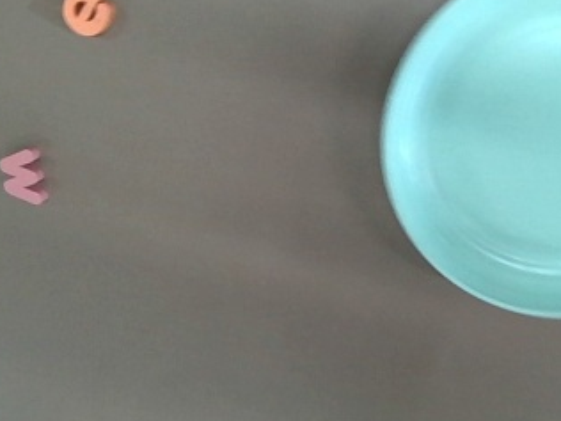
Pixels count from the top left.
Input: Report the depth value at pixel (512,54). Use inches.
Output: 13.9in
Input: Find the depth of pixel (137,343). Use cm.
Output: 48.7cm
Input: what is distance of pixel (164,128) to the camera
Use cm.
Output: 42.4cm
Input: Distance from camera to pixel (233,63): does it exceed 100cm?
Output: nope
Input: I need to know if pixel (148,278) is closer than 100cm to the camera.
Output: yep
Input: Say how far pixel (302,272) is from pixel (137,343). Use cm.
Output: 13.2cm
